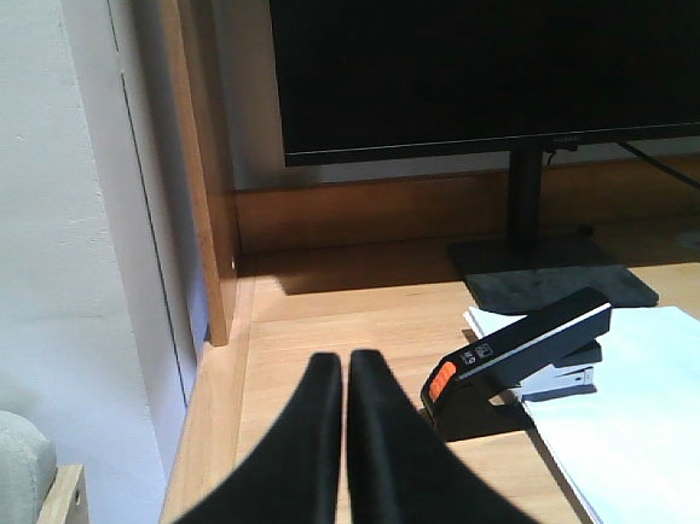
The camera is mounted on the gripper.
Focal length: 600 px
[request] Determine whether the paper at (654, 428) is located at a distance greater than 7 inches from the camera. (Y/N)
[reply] Y
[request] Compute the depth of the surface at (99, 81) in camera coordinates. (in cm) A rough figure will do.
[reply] Close to 49 centimetres.
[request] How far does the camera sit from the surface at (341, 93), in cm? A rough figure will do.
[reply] Roughly 53 centimetres.
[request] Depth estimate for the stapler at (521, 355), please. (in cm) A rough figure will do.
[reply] 42 centimetres or so.
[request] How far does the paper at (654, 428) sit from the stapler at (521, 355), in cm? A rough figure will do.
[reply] roughly 10 centimetres
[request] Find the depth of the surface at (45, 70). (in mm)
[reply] The depth is 437 millimetres.
